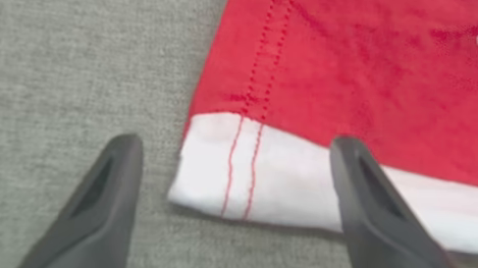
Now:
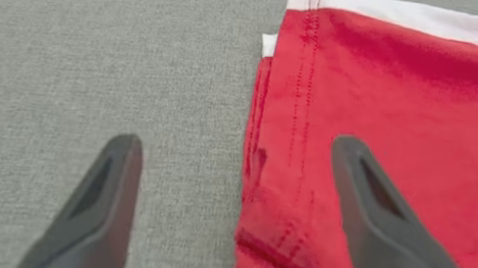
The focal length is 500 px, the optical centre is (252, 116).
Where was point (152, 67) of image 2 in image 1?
out of view
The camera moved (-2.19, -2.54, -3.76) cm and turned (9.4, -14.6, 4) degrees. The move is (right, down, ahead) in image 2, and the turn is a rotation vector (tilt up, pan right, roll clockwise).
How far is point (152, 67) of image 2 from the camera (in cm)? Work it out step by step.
Match in image 1: out of view, so can't triangulate
Estimated depth ≈ 23.2 cm
